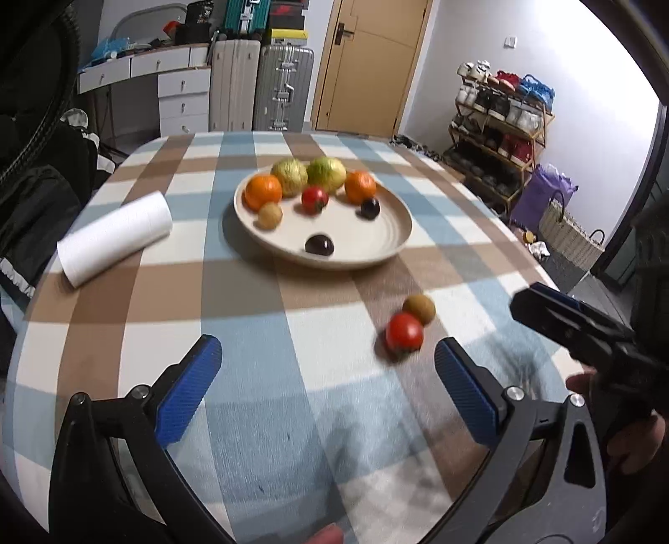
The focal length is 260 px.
the shoe rack at (498,126) vs the red tomato at (404,333), which is further away Answer: the shoe rack
the point at (545,260) vs the white paper roll at (115,239), which is further away Answer: the point at (545,260)
the brown kiwi-like fruit at (419,309) vs the point at (439,469), which is further away Answer: the brown kiwi-like fruit at (419,309)
the cream plate at (393,234) vs the point at (208,303), which is further away Answer: the cream plate at (393,234)
the point at (340,479) vs the point at (465,382), which is further away Answer: the point at (340,479)
the point at (472,118) vs the point at (199,76), which is further away Answer: the point at (472,118)
The shoe rack at (498,126) and the point at (472,118): distance? (Unit: inches) Answer: about 10.6 in
